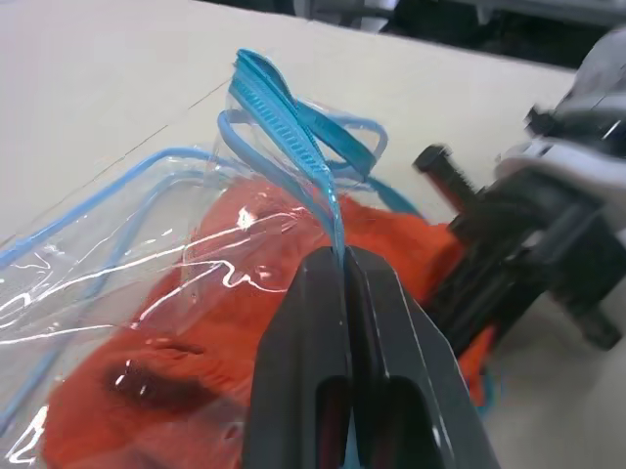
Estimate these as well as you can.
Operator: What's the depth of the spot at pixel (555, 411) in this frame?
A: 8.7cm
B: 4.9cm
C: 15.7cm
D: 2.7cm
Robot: C: 15.7cm
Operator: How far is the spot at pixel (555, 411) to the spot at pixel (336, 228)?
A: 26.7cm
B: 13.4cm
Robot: B: 13.4cm
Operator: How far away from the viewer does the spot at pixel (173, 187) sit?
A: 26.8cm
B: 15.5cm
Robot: A: 26.8cm
